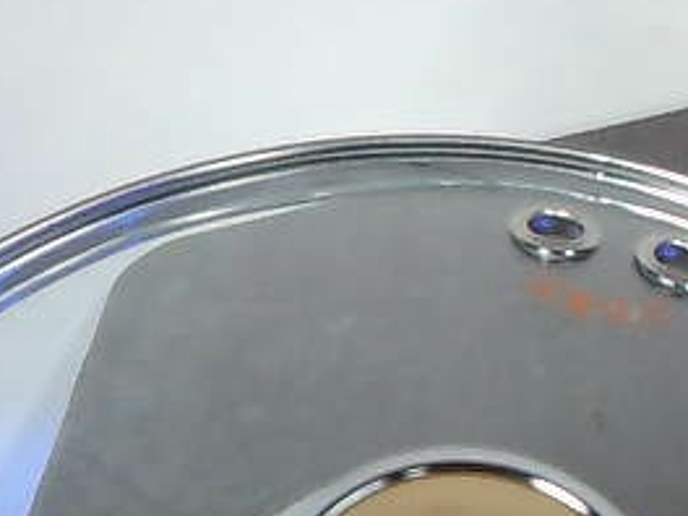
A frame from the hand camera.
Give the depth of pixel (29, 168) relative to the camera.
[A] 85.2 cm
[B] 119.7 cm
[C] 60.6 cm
A

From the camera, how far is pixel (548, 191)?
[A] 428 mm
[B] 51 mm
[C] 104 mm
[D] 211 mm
D

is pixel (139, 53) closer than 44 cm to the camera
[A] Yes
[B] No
B

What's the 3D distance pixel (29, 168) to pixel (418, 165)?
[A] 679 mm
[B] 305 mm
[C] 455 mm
A

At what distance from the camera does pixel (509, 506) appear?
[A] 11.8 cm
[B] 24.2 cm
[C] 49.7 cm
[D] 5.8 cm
A

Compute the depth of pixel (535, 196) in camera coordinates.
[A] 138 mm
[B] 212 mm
B

